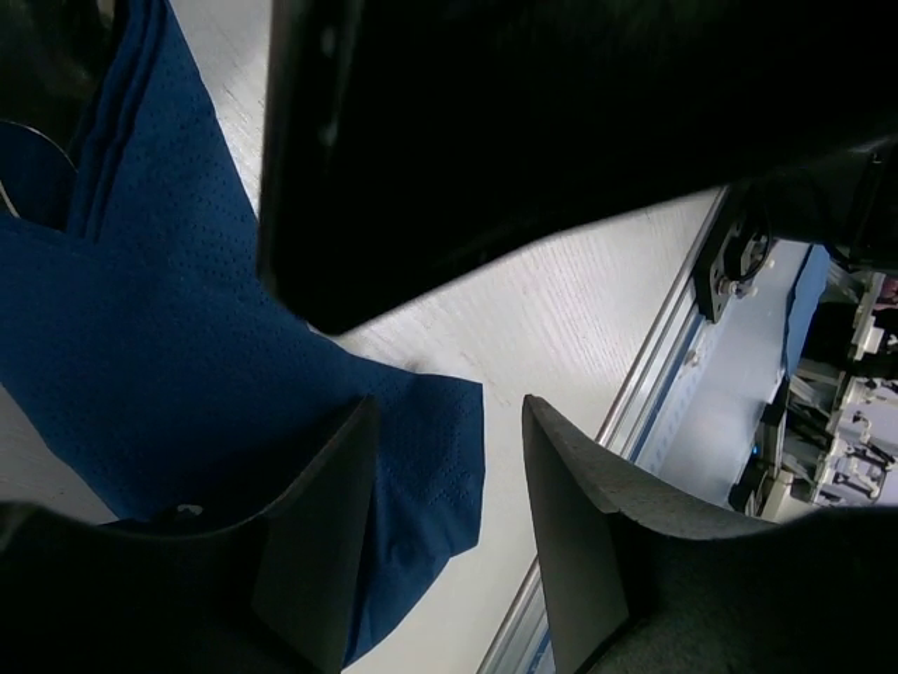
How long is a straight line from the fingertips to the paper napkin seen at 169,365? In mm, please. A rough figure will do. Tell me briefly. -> About 69 millimeters.
